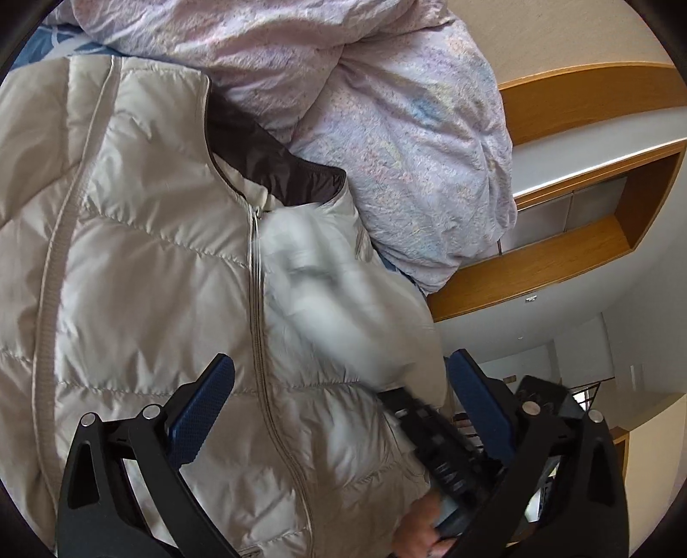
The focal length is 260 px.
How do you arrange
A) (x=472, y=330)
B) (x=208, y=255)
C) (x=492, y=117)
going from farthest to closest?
1. (x=472, y=330)
2. (x=492, y=117)
3. (x=208, y=255)

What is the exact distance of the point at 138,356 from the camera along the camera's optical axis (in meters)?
0.091

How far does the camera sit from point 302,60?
18.6cm

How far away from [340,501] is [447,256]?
494 mm

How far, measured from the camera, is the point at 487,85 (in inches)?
10.06

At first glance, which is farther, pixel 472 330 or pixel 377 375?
pixel 472 330

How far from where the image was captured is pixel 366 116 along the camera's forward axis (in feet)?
0.915

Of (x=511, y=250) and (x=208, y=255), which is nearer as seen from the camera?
(x=208, y=255)

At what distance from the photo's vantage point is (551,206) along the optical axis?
1022 mm

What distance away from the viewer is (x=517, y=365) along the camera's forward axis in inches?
153.61

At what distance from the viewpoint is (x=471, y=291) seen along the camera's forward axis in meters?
1.494

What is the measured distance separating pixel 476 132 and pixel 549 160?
34.5 cm

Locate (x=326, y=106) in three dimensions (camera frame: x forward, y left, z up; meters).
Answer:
(0.260, 0.018, 0.200)

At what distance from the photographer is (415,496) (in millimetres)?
236

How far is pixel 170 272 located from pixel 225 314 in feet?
0.141

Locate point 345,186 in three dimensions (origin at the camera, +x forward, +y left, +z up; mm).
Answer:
(301, -4, 111)

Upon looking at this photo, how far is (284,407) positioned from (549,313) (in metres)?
2.500

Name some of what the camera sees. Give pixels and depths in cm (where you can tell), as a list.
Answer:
- sleeve (335, 301)
- crumpled lilac duvet (387, 107): 29.1 cm
- cream puffer jacket (142, 275): 11.0 cm
